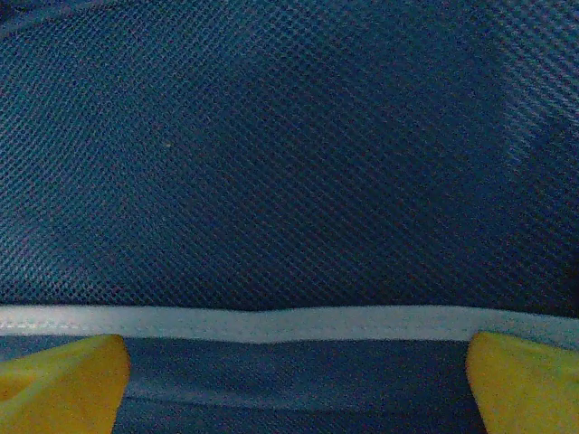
Distance of pixel (391,234) from the lens?
94 mm

what is distance of pixel (263,383) to the camera
104 mm

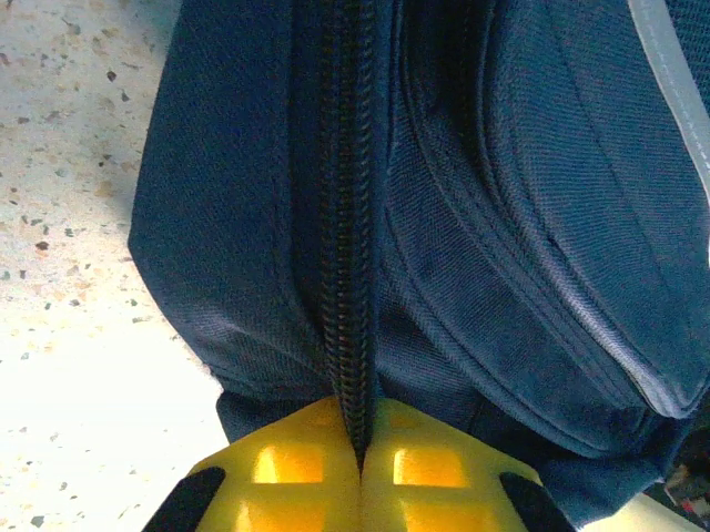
Distance of pixel (37,385) from the lens?
117 mm

what is distance of pixel (129,48) to the camera
105 mm

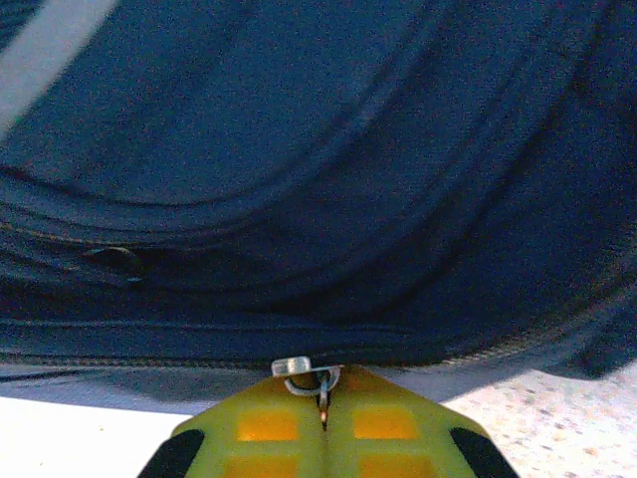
Distance of pixel (547,454) from the lens?
141 mm

what is distance of pixel (383,279) to the camera
128 mm

